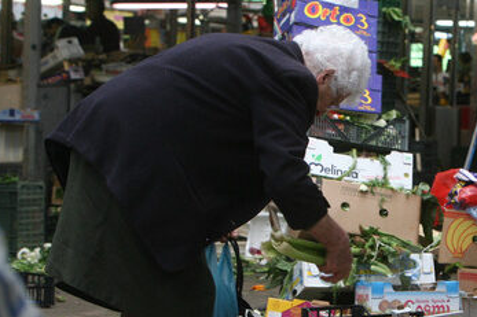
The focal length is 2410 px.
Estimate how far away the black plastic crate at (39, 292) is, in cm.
1695.3
